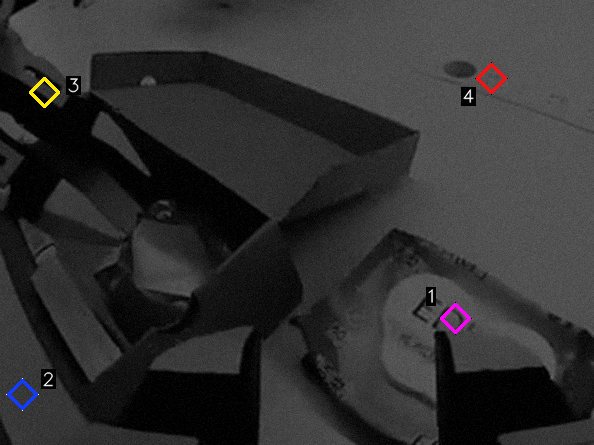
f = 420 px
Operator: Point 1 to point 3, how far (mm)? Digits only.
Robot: 270
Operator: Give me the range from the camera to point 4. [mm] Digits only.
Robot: 427
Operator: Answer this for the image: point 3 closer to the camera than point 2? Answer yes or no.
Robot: Yes.
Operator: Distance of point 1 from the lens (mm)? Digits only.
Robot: 229
